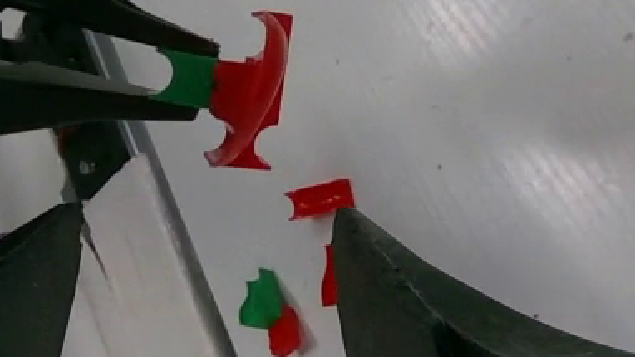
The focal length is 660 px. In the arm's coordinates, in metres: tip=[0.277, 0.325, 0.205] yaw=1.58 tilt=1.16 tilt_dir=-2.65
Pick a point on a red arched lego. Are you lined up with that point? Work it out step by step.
Red arched lego: pixel (245, 100)
Spot straight below the gripper: (543, 202)
Error right in the image ≈ -0.020 m
Error up in the image ≈ 0.031 m
Image right, in the arm's axes = (cos(yaw), sin(yaw)) = (cos(1.58), sin(1.58)) = (-0.009, 1.000)
Image up, in the arm's axes = (-sin(yaw), cos(yaw)) = (-1.000, -0.009)
Move = error right · image right + error up · image up = -0.020 · (-0.009, 1.000) + 0.031 · (-1.000, -0.009) = (-0.031, -0.020) m
New position = tip + move = (0.277, 0.325) + (-0.031, -0.020) = (0.246, 0.305) m
Length of the move = √((-0.031)² + (-0.020)²) = 0.037 m
Lined up (within 0.02 m)? 0.037 ≥ 0.02, so no
